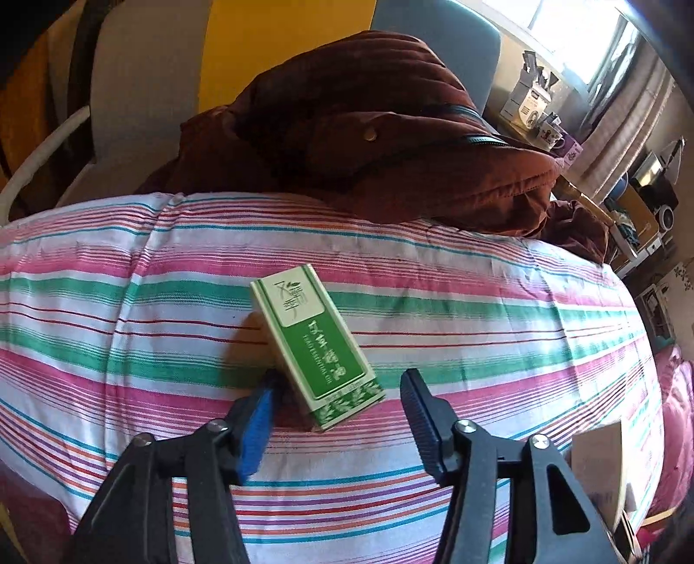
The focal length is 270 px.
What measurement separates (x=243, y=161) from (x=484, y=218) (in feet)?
0.649

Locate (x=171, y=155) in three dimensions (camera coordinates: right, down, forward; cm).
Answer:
(-43.6, -37.9, 50.3)

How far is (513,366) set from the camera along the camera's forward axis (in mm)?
160

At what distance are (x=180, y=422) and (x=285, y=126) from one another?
0.694 feet

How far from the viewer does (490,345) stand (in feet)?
0.536

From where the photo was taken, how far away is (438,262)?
18.6 cm

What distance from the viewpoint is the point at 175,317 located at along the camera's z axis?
4.79 inches

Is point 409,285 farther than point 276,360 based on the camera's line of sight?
Yes

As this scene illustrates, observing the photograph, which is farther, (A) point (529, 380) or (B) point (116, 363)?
(A) point (529, 380)

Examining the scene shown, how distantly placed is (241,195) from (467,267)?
182 mm

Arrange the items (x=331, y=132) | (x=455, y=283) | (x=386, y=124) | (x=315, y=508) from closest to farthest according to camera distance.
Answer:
1. (x=315, y=508)
2. (x=386, y=124)
3. (x=331, y=132)
4. (x=455, y=283)

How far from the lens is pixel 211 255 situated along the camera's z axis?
144 mm

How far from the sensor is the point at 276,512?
0.089 metres

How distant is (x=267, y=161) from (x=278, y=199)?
0.042 metres

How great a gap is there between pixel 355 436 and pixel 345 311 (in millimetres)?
67

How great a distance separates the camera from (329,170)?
170mm

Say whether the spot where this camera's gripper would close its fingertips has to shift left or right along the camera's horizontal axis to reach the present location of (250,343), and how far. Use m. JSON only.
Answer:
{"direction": "left", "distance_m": 0.045}

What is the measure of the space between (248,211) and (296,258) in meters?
0.053

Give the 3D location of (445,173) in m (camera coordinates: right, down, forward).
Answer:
(0.063, -0.078, 0.137)

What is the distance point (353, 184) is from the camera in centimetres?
16.7

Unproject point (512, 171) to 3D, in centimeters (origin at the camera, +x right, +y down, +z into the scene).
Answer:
(10.6, -8.1, 12.5)

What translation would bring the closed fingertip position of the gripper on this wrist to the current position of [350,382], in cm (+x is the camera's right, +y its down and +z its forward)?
(0.4, -0.3, -2.9)

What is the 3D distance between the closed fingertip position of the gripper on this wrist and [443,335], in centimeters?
7.2

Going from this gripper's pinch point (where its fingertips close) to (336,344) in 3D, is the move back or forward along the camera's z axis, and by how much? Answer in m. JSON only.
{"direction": "back", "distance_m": 0.023}

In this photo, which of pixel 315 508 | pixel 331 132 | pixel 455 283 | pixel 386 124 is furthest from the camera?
pixel 455 283

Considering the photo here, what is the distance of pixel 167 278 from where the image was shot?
13.1 cm

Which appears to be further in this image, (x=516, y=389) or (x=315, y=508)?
(x=516, y=389)
